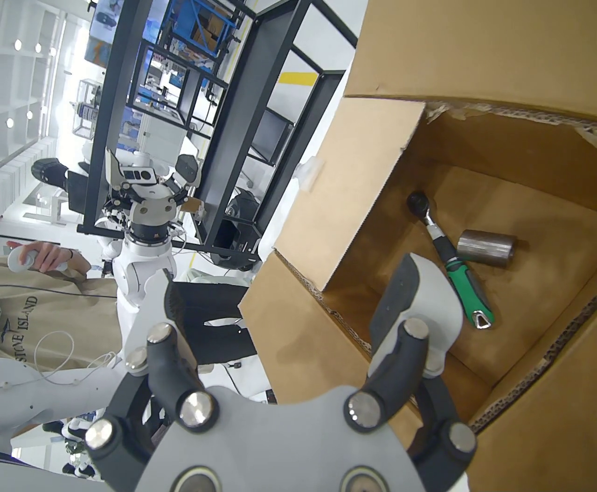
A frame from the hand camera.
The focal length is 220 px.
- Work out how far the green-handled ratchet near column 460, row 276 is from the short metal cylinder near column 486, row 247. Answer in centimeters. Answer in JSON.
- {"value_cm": 4.7}
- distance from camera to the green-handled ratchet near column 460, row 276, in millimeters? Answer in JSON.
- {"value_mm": 270}
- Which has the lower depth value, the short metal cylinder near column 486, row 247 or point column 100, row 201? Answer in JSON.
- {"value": "short metal cylinder near column 486, row 247"}
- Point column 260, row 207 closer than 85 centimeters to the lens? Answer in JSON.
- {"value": false}
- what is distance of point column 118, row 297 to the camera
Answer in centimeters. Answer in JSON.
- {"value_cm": 44.3}
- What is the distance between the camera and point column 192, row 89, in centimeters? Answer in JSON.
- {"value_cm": 138.8}
